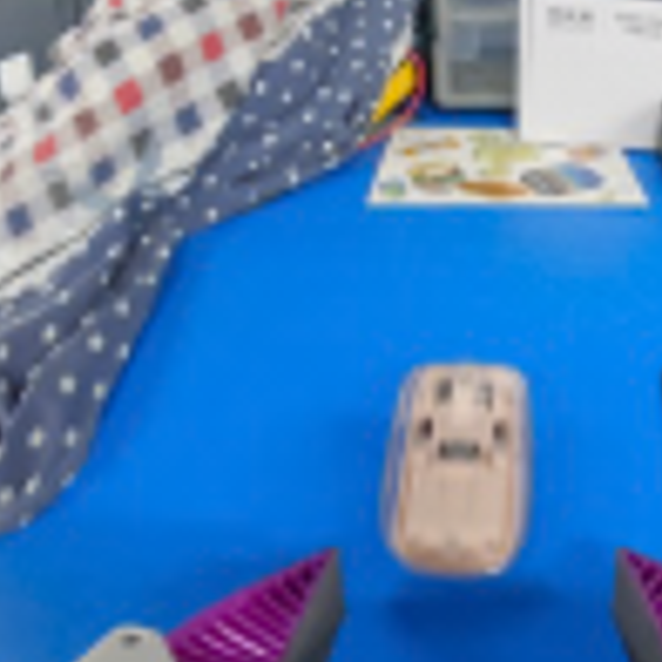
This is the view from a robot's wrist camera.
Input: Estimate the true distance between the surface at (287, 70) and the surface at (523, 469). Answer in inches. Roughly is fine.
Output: 14 inches
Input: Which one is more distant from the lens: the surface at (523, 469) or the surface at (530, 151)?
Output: the surface at (530, 151)
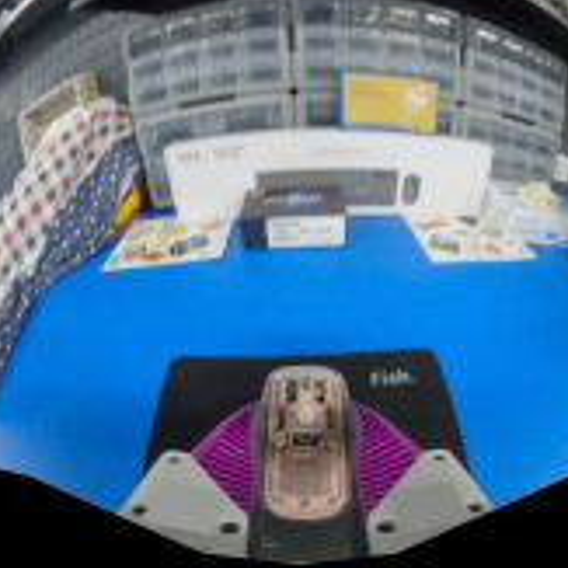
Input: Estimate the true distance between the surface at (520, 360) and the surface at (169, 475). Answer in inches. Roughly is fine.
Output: 13 inches
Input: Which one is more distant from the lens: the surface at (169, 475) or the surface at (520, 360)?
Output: the surface at (520, 360)
